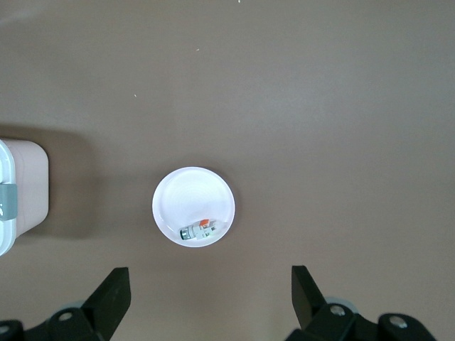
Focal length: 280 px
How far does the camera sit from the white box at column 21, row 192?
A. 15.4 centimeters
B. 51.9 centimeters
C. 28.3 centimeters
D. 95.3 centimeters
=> B
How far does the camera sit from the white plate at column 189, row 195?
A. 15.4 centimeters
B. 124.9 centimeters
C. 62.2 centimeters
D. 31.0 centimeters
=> C
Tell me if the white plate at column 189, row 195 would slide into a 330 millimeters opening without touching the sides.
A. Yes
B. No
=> A
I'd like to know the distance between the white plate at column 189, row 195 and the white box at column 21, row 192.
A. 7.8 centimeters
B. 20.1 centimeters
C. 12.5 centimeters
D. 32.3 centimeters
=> D
